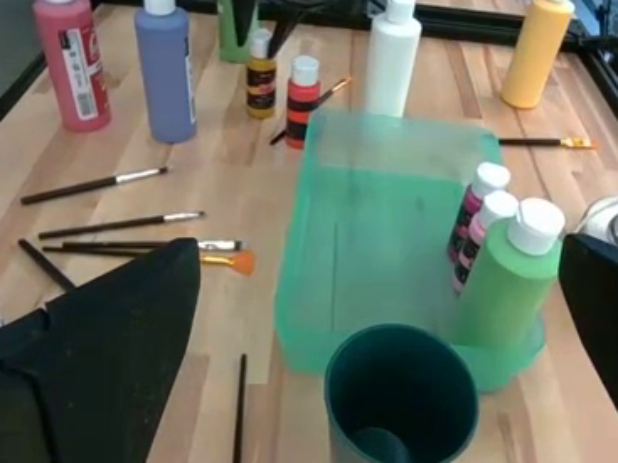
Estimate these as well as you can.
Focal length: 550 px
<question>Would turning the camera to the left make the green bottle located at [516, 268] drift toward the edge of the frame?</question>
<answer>yes</answer>
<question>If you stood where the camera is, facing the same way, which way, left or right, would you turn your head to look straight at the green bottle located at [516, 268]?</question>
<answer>right</answer>
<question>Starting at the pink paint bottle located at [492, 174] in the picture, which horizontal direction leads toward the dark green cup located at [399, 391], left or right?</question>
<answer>left</answer>
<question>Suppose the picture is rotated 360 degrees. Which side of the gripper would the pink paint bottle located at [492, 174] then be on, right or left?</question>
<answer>right</answer>
